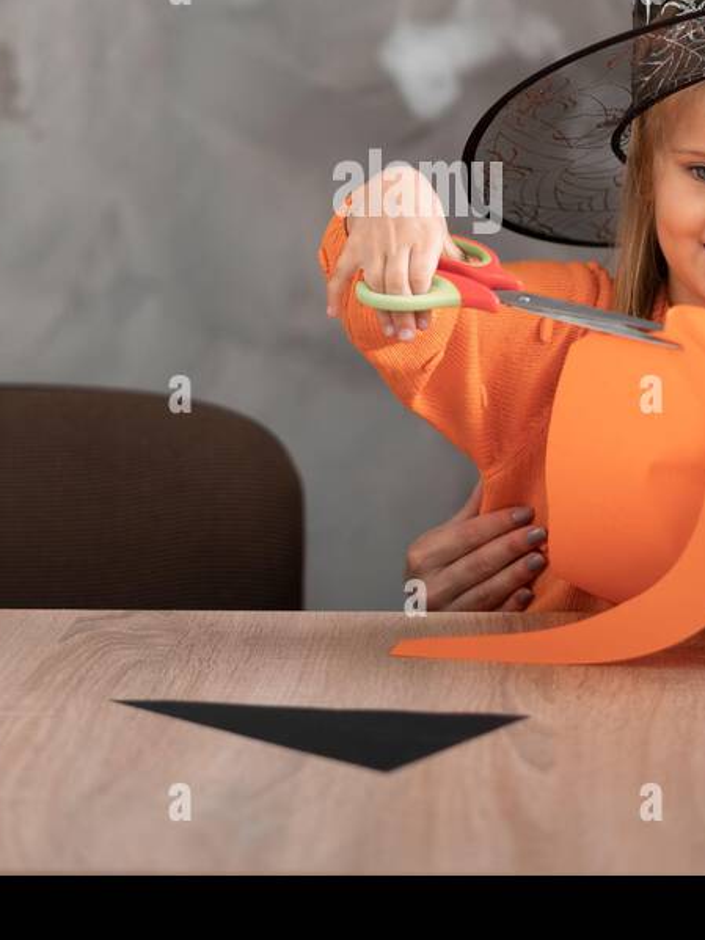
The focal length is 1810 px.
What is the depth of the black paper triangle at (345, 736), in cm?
93.2
